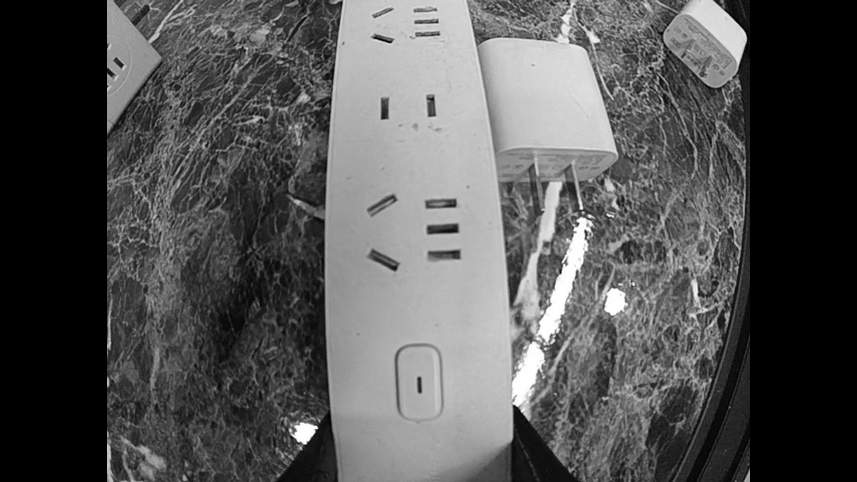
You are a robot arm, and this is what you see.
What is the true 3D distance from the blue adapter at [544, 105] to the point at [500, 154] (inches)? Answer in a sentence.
In the real scene, the blue adapter at [544, 105] and the point at [500, 154] are separated by 0.8 in, point to point.

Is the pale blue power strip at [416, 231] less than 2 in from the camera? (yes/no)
No.

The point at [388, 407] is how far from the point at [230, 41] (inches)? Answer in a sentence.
In the real scene, the point at [230, 41] and the point at [388, 407] are separated by 6.7 in, point to point.

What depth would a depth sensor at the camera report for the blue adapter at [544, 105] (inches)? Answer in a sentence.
Looking through the camera, the blue adapter at [544, 105] is about 3.6 in away.

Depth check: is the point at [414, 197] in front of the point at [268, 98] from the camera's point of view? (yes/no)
Yes.

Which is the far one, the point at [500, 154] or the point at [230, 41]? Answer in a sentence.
Of the point at [500, 154] and the point at [230, 41], the one with the larger depth is the point at [230, 41].

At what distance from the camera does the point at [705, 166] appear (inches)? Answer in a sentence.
The depth of the point at [705, 166] is 4.6 in.

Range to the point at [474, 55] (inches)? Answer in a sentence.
Looking through the camera, the point at [474, 55] is about 3.6 in away.

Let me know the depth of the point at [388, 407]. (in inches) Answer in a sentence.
The distance from the camera to the point at [388, 407] is 2.9 in.

